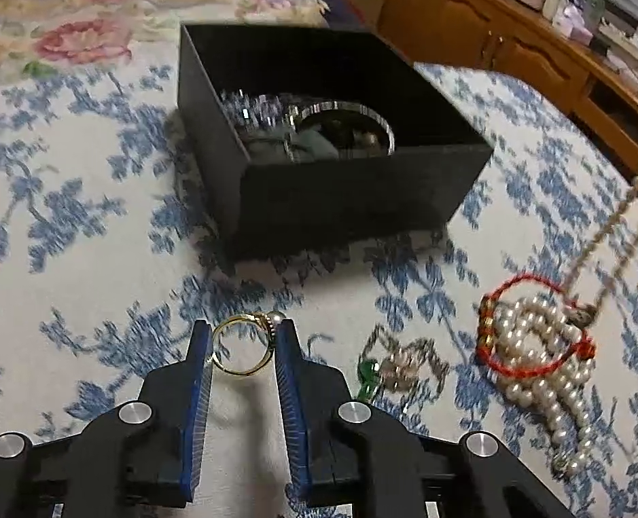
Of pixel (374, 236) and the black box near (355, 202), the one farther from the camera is pixel (374, 236).
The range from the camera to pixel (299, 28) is 8.8 in.
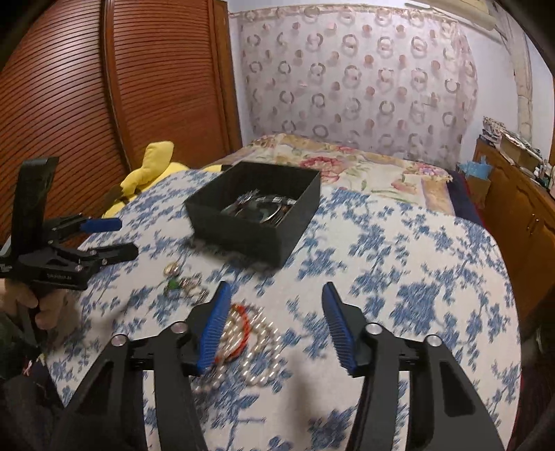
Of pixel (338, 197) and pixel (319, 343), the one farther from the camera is pixel (338, 197).
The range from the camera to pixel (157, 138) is 33.0 in.
